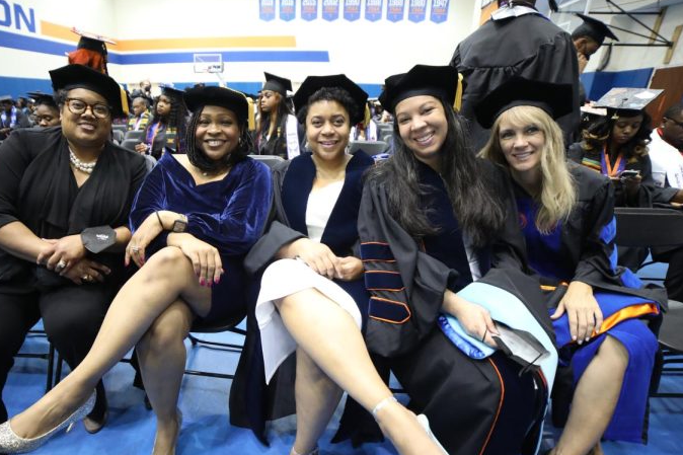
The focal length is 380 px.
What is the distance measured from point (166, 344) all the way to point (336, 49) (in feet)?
49.8

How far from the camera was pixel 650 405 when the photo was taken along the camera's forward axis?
2.28 meters

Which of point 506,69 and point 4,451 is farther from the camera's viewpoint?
point 506,69

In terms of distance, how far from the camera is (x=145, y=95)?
8.26 meters

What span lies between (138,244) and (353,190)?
988 mm

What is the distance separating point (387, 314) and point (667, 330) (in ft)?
4.84

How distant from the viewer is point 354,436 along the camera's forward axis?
1748mm

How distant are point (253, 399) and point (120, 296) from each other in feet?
2.55

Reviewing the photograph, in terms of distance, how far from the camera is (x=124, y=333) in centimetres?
128

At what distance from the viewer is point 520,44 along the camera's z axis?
86.6 inches

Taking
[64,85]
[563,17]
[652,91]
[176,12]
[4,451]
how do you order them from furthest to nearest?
[176,12] > [563,17] > [652,91] > [64,85] > [4,451]

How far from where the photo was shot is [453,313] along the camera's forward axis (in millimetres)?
1478

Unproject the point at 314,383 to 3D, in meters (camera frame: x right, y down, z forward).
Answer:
(-0.11, 0.60, 1.40)

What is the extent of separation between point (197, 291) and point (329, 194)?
768mm

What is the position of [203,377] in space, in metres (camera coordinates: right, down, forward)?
(-0.85, 0.92, 2.15)

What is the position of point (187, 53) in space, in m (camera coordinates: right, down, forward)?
(-6.29, -7.00, 14.93)

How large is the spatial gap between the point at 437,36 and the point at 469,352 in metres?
15.7

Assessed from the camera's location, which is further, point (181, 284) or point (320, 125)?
point (320, 125)

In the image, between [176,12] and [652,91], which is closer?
[652,91]

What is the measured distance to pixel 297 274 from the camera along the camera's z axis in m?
1.43

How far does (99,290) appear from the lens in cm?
162

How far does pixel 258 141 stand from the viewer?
15.1 ft

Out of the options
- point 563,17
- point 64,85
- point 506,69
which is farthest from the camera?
point 563,17
